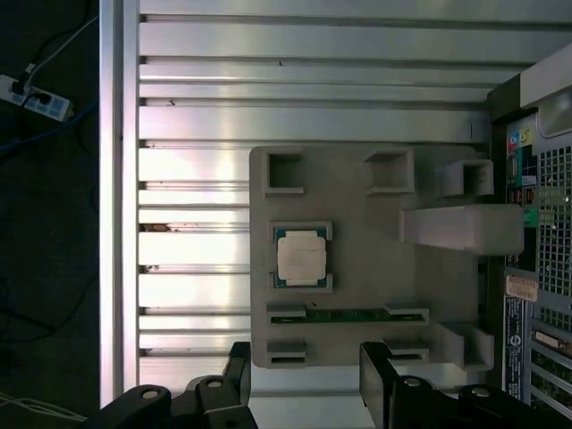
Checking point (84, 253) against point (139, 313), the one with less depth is point (139, 313).
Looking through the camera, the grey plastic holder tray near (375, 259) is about three hundred thirty-three millimetres away.
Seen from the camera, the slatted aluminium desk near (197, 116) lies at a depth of three hundred thirty-five millimetres.
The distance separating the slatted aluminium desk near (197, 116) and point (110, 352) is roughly two hundred thirty-seven millimetres.
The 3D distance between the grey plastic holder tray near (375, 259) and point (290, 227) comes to eighty-seven millimetres.
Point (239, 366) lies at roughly one hundred twenty-seven millimetres from the camera.
